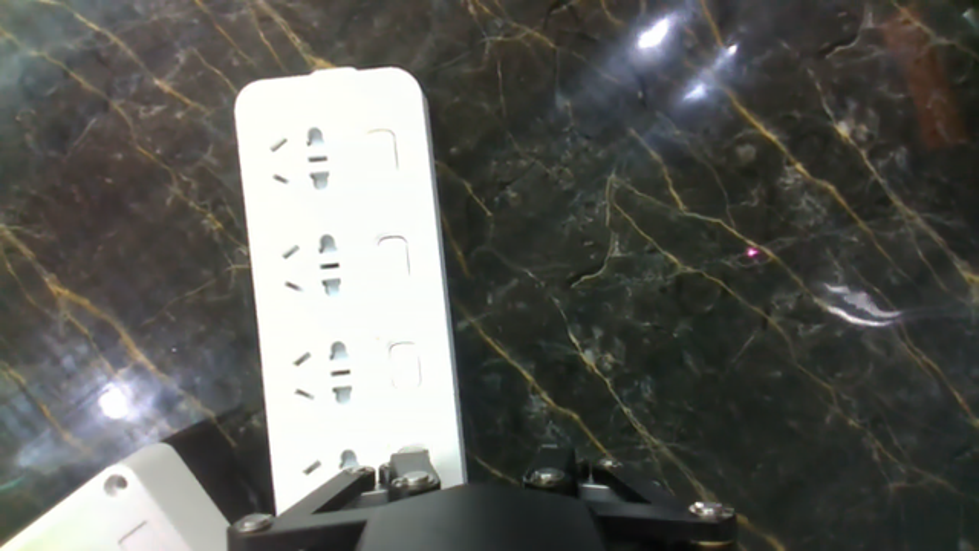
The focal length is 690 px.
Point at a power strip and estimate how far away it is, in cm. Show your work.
Position in the image: (334, 140)
Edges: (255, 295), (444, 276)
Span in the image = √((444 - 255)² + (295 - 276)²) = 190 px
Real span ≈ 7.2 cm
Depth = focal length × real span / span in the image = 690 × 7.2 / 190 = 26.1 cm
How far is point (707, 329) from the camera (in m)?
0.293
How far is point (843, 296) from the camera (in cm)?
29.3
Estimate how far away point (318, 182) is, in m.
0.267
